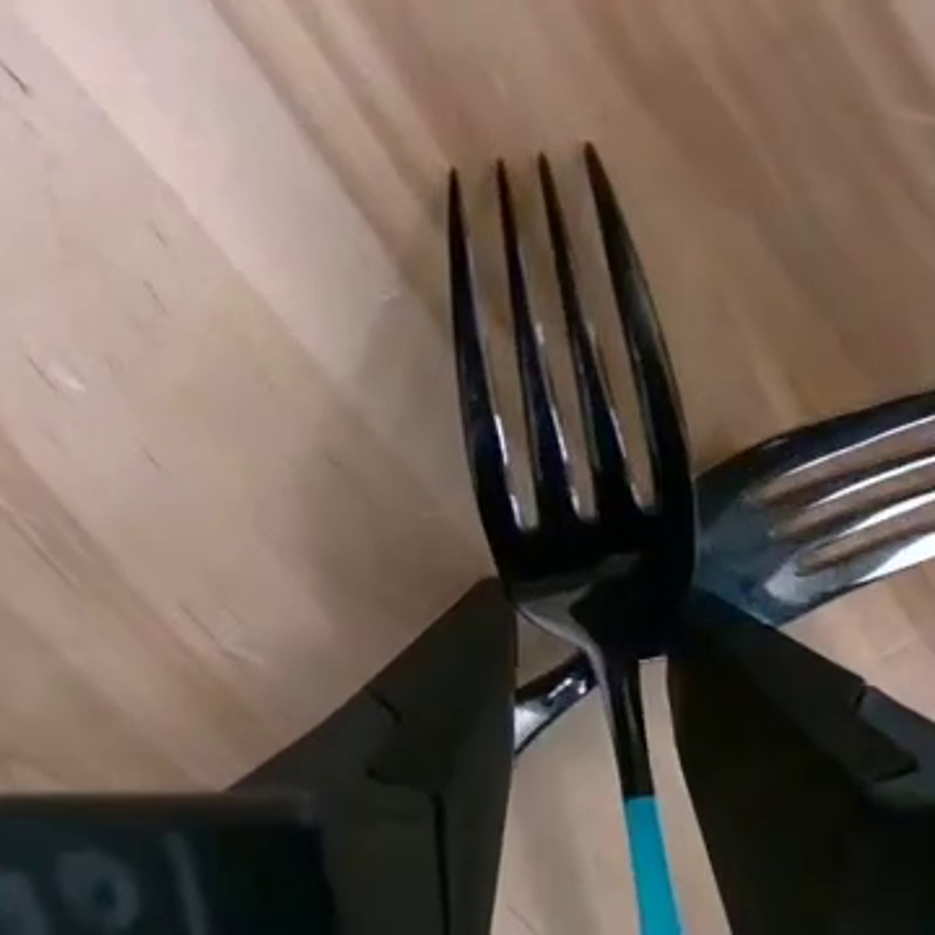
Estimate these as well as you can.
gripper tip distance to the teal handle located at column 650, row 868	0.032 m
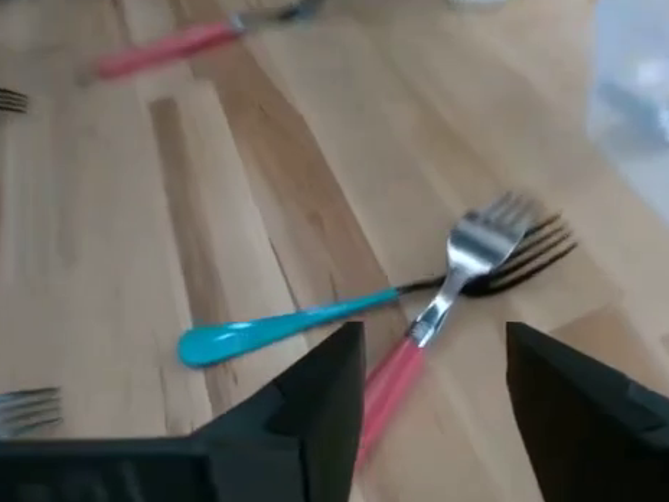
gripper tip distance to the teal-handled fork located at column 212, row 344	0.129 m
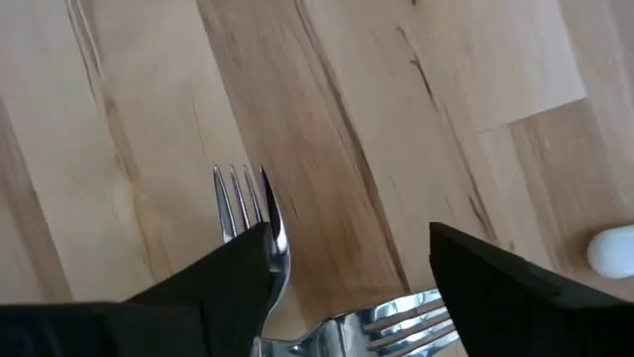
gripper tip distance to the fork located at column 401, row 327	0.050 m
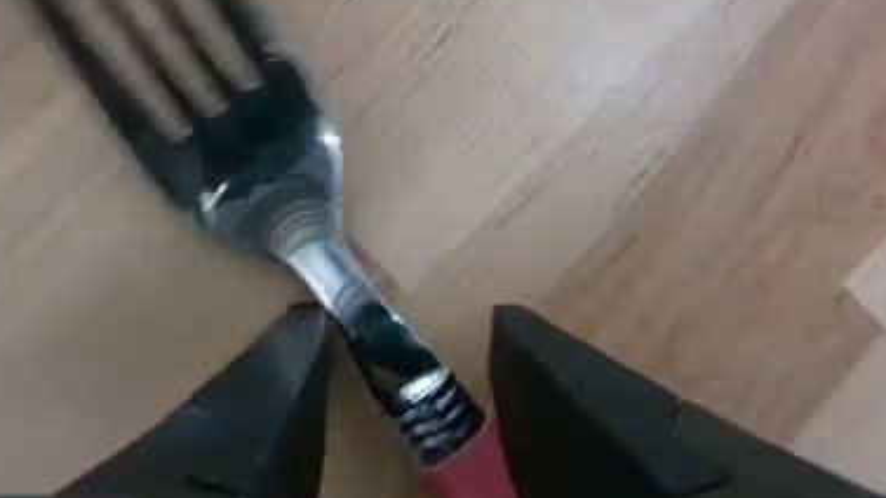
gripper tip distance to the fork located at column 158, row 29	0.057 m
